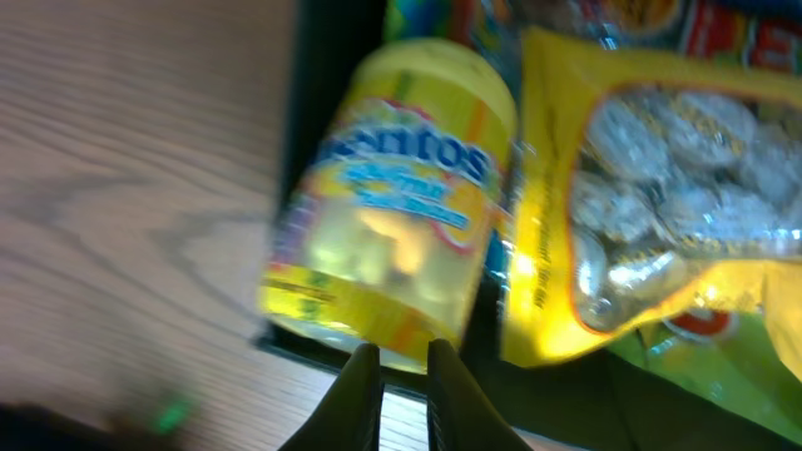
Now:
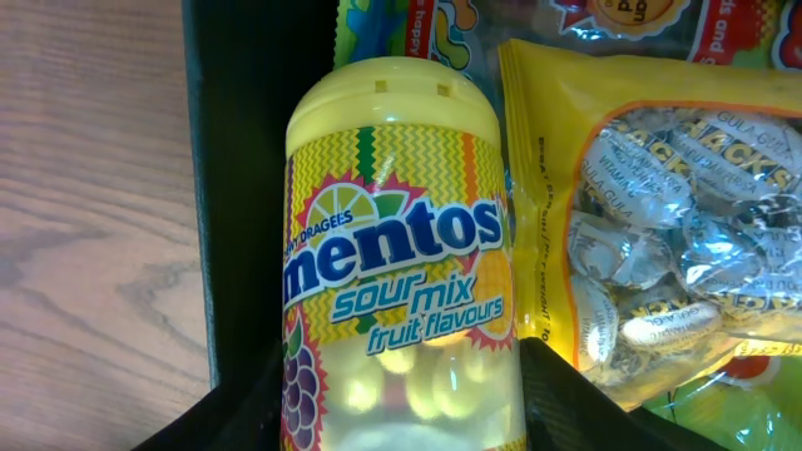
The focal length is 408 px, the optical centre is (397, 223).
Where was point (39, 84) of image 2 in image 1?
[107, 38]
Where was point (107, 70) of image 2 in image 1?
[172, 30]
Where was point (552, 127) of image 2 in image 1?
[566, 96]
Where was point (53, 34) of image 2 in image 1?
out of view
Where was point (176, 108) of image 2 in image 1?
[231, 69]
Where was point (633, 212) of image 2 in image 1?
[625, 163]
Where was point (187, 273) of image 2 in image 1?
[222, 223]
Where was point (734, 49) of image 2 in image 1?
[712, 49]
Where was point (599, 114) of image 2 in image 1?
[599, 88]
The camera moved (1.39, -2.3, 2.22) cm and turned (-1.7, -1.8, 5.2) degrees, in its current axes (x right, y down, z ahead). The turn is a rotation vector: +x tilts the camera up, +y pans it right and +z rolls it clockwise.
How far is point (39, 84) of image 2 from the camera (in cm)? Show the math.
Match in image 1: (107, 38)
Lens distortion: small
Corrected for the turn = (107, 38) rotated by (1.7, 1.8, -5.2) degrees = (107, 54)
Disparity in x = 107 − 39 = 68 px
Pixels from centre = 107 − 397 = -290 px
Depth = (focal length × move right − pixels from centre × move ahead) ÷ disparity = (408 × 1.39 − (-290) × 2.22) ÷ 68 = (567.12 − (-643.8)) ÷ 68 = 1210.92 ÷ 68 = 17.8 cm
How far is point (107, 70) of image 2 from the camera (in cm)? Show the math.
Match in image 1: (172, 30)
Lens distortion: small
Corrected for the turn = (172, 30) rotated by (1.7, 1.8, -5.2) degrees = (169, 39)
Disparity in x = 169 − 107 = 62 px
Pixels from centre = 169 − 397 = -228 px
Depth = (focal length × move right − pixels from centre × move ahead) ÷ disparity = (408 × 1.39 − (-228) × 2.22) ÷ 62 = (567.12 − (-506.16)) ÷ 62 = 1073.28 ÷ 62 = 17.3 cm
